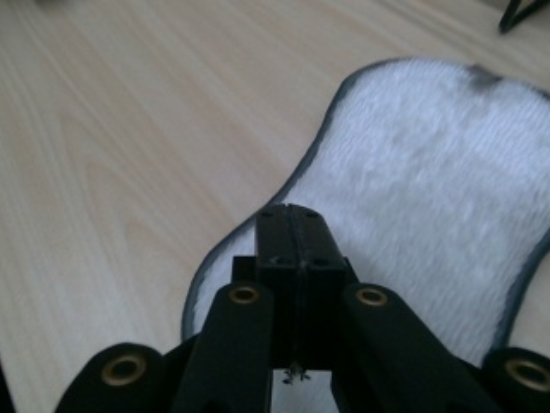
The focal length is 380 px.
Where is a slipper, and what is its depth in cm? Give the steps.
Pixel: (446, 174)
Edges: (325, 115), (545, 252)
Size in pixels = sqrt((545 - 325)^2 + (252 - 115)^2) = 259 px
Real size ≈ 10.1 cm
Depth = focal length * real size / size in pixels = 380 * 10.1 / 259 = 14.8 cm
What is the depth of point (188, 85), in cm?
20.0
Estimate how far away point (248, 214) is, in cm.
15.9
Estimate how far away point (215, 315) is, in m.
0.065
